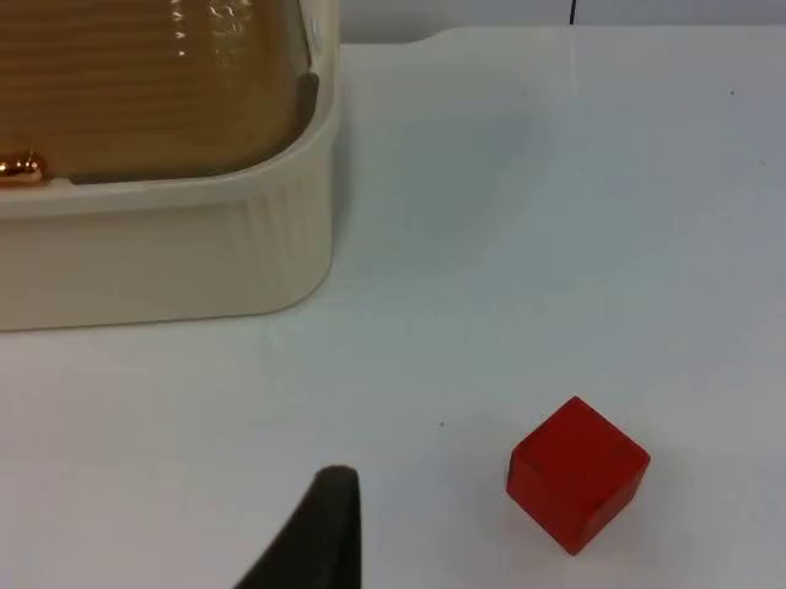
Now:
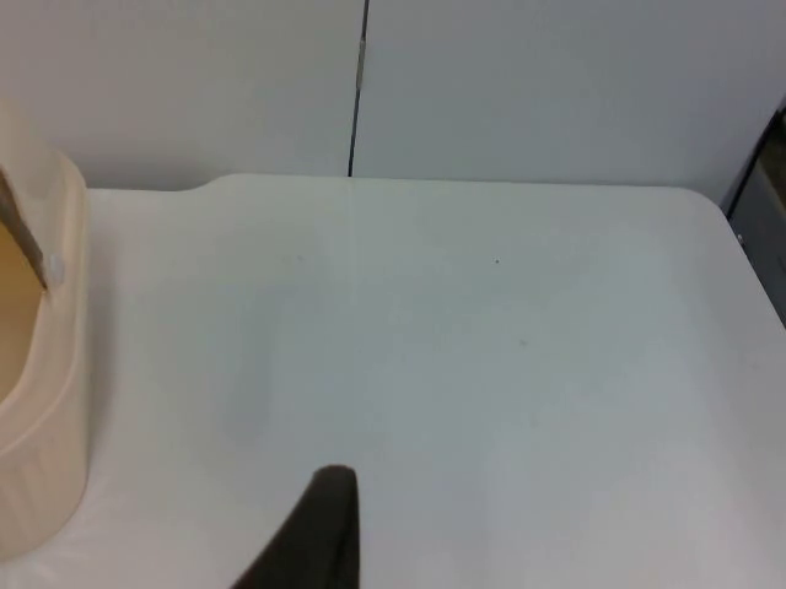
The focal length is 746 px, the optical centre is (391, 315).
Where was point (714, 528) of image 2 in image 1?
out of view
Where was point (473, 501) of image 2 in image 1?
[705, 296]
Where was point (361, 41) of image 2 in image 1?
out of view
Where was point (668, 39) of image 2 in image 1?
out of view
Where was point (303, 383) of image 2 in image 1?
[526, 195]
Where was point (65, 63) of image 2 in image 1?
out of view
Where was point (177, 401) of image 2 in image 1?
[407, 206]
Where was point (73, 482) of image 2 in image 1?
[322, 249]
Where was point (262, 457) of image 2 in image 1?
[486, 251]
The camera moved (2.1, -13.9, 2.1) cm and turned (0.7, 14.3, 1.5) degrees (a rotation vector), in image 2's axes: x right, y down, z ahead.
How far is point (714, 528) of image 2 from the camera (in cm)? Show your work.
In image 1: out of view, so can't triangulate
Depth ≈ 52.9 cm
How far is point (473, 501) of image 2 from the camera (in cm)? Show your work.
In image 1: (705, 296)
Lens distortion: small
With the camera's turn undone = (705, 296) rotated by (-0.7, -14.3, -1.5) degrees = (502, 301)
Shift in y = 301 − 501 = -200 px
Pixels from centre = 301 − 315 = -14 px
Depth = (focal length × move down − pixels from centre × move ahead) / shift = (746 × (-13.9) − (-14) × 2.1) / (-200) = (-10369.4 − (-29.4)) / (-200) = -10340 / (-200) = 51.7 cm
